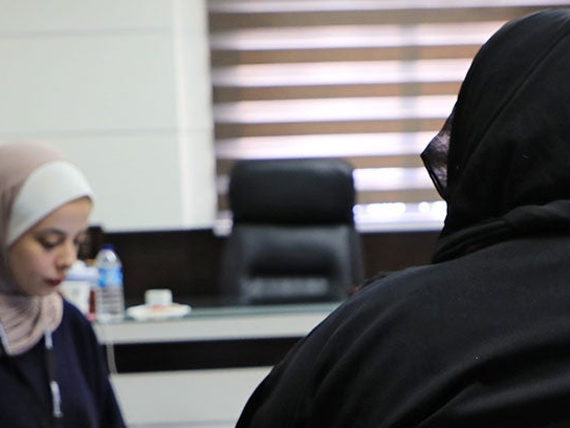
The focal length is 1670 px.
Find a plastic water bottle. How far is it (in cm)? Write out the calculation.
Pixel: (109, 285)
Opposite edges: (106, 245), (111, 320)
Apparent size = sqrt((111 - 106)^2 + (320 - 245)^2) = 75 px
Physical size ≈ 21.7 cm
Distance from the camera = focal length * physical size / apparent size = 1670 * 21.7 / 75 = 483.2 cm
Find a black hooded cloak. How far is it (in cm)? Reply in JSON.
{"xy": [539, 354], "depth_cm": 178.2}
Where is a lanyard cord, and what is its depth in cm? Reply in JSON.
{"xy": [53, 386], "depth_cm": 277.5}
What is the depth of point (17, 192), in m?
2.779
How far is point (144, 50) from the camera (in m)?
5.850
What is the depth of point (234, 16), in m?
6.032
